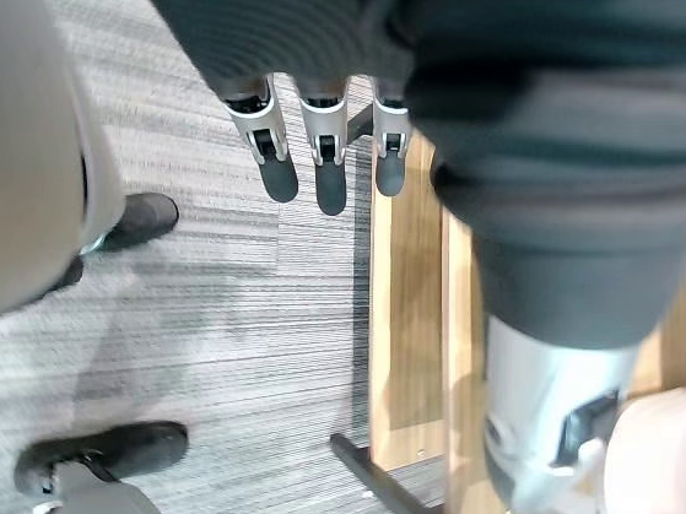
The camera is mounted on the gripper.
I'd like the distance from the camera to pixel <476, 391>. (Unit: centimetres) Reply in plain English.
The camera sees pixel <476, 391> at a depth of 39.1 cm.
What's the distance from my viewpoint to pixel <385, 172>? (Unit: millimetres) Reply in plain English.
In this image, the depth of pixel <385, 172> is roughly 163 mm.
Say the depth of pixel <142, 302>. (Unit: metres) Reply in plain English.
The camera sees pixel <142, 302> at a depth of 0.503 m.
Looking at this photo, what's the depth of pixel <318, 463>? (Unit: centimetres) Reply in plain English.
Pixel <318, 463> lies at roughly 61.2 cm from the camera.
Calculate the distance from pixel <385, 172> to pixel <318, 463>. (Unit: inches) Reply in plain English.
The direct distance between pixel <385, 172> and pixel <318, 463> works out to 23.1 in.
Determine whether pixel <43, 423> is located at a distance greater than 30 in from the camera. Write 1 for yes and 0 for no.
0
